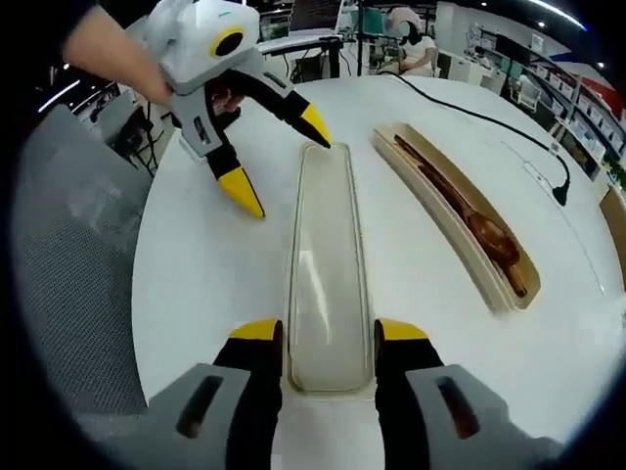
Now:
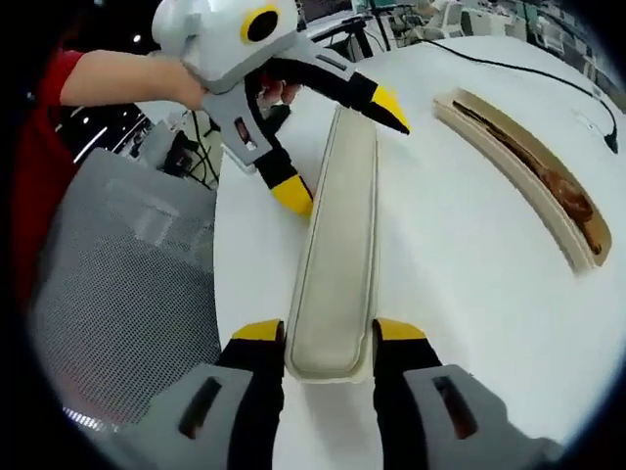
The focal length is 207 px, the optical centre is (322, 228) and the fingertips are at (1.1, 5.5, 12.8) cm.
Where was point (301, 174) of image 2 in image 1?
[244, 167]
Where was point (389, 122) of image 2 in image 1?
[313, 136]
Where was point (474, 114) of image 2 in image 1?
[413, 150]
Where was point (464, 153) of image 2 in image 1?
[389, 184]
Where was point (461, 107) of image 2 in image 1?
[402, 141]
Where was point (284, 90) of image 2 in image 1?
[231, 98]
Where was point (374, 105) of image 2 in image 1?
[302, 120]
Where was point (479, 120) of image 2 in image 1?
[416, 157]
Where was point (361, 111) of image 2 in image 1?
[291, 124]
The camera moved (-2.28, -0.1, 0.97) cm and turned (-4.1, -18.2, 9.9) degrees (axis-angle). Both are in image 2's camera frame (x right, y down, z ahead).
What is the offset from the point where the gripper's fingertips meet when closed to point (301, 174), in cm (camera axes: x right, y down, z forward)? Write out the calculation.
Same point in image 1: (244, 167)
Lens distortion: too large to triangulate
Depth ≈ 24.3 cm
Right of the camera ≈ -2.5 cm
Down from the camera ≈ -6.5 cm
From the fingertips = (right, down, depth) − fingertips = (-2.5, -6.5, 24.3) − (1.1, 5.5, 12.8) = (-3.6, -12.0, 11.5) cm
Between the fingers? no
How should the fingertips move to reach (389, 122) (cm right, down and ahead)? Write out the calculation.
Same point in image 1: (313, 136)
Lens distortion: too large to triangulate
Depth ≈ 15.2 cm
Right of the camera ≈ 5.7 cm
Down from the camera ≈ -9.0 cm
From the fingertips = (right, down, depth) − fingertips = (5.7, -9.0, 15.2) − (1.1, 5.5, 12.8) = (4.6, -14.5, 2.4) cm
Between the fingers? no
